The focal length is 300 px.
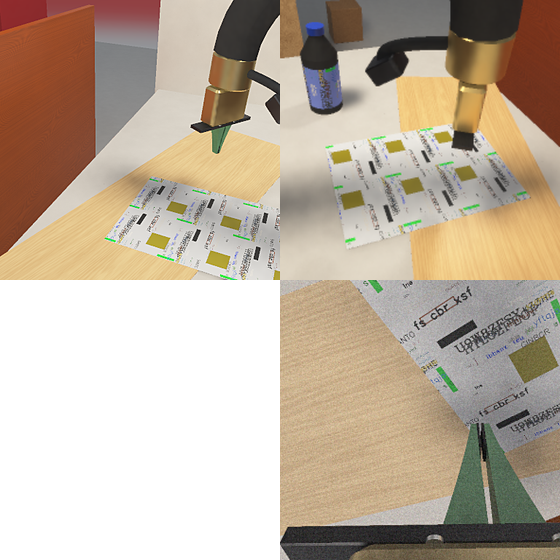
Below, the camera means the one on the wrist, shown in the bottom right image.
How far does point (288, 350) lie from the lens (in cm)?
23.3

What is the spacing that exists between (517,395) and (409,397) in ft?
0.30

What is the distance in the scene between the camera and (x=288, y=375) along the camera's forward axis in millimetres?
247

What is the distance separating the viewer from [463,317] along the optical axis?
0.684 ft

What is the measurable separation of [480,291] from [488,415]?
10.9 centimetres

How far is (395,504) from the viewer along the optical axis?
34.8 cm

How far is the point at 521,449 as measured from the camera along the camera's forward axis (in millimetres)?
288

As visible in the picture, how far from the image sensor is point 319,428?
281 mm

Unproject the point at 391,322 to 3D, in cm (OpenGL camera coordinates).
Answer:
(-2.0, 7.0, -21.4)

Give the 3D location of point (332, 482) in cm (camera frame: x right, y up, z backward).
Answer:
(-9.1, -6.6, -32.7)

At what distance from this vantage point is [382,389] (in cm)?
25.1

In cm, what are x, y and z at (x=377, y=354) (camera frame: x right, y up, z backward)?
(-3.2, 5.1, -23.1)

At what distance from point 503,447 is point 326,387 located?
170mm

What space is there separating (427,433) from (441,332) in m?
0.10

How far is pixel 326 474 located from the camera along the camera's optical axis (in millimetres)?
319

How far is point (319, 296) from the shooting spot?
20.6 cm
